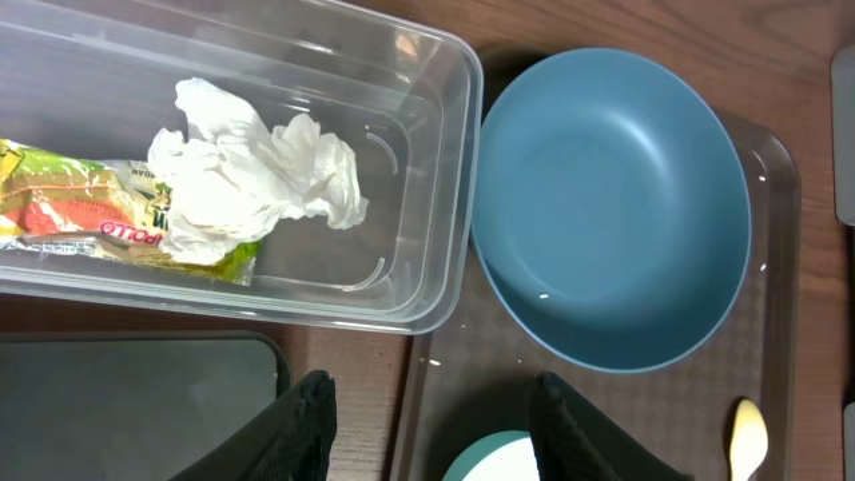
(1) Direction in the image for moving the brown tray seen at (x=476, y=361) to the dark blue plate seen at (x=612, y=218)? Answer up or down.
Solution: Up
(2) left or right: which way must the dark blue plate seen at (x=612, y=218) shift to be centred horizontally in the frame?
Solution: Left
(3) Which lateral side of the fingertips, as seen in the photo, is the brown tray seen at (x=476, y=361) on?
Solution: Right
